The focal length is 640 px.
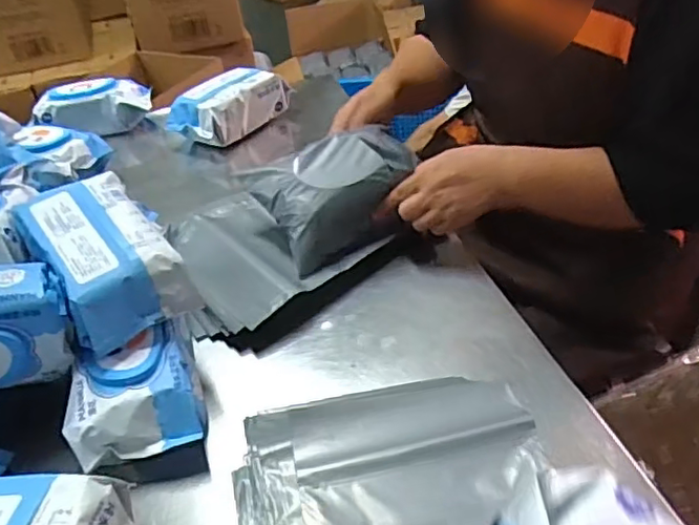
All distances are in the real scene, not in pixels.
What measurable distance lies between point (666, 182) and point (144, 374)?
1.915 feet

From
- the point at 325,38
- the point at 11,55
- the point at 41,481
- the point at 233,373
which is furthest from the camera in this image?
the point at 325,38

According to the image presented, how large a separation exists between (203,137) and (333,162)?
0.327 meters

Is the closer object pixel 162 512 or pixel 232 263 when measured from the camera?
pixel 162 512

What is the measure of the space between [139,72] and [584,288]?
1626 millimetres

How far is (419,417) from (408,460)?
0.118ft

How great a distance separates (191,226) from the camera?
0.795 metres

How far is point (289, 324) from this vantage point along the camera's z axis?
718mm

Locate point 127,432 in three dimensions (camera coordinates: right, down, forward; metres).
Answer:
(-0.186, 0.142, 0.533)

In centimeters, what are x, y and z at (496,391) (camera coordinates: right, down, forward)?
(11.5, 10.0, 49.8)

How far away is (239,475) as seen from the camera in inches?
20.85

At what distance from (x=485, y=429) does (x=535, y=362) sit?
0.137 metres

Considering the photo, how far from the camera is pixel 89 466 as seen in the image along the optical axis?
522 millimetres

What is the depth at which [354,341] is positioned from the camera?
0.642 meters

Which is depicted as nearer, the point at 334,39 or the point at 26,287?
the point at 26,287

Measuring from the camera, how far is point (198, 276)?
0.721 meters

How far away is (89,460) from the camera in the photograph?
52.4 centimetres

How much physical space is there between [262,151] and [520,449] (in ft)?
2.253

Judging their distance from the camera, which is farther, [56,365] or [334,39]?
[334,39]

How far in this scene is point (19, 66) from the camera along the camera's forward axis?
1.913 metres

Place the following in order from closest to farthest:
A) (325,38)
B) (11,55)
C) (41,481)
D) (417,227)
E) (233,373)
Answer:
(41,481) < (233,373) < (417,227) < (11,55) < (325,38)

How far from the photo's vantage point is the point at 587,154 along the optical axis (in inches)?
25.42

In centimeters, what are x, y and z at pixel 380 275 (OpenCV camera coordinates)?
(3.6, 1.5, 73.7)
